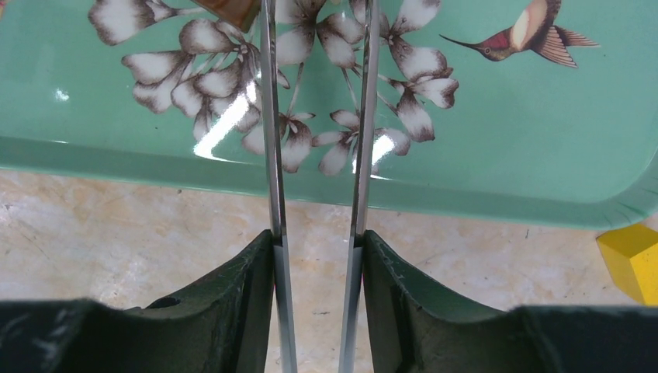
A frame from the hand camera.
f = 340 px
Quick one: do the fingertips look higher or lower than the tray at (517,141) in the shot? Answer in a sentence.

In the shot, the fingertips appear lower than the tray at (517,141).

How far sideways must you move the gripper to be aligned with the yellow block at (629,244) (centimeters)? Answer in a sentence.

The lateral shift required before the jaws line up with the yellow block at (629,244) is 19.2 centimeters to the right.

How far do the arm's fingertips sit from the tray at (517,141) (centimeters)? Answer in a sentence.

The distance separating the tray at (517,141) from the fingertips is 12.8 centimeters.

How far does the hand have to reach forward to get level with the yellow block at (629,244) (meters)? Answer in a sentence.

Counting only the direction the gripper points, the yellow block at (629,244) is ahead of the jaw tips by 0.026 meters.

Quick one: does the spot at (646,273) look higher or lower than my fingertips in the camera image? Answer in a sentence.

In the camera image, the spot at (646,273) appears lower than the fingertips.

